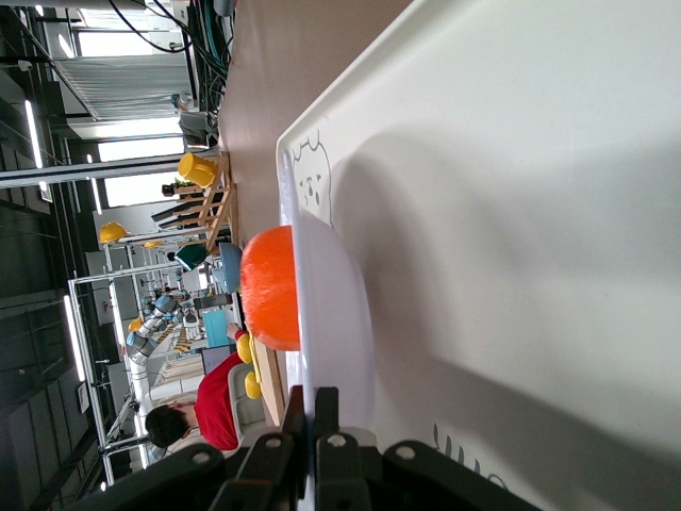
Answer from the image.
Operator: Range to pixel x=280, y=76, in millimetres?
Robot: Somewhere near 401mm.
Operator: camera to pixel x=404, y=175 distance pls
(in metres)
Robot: About 0.193m.
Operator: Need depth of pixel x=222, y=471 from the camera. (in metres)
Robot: Pixel x=222, y=471 sits about 0.110m away.
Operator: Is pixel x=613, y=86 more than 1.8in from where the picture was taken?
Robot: Yes
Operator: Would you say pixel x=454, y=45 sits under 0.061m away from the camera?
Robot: No
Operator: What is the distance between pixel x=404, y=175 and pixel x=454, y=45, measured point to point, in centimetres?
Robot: About 6.2cm, straight-line.
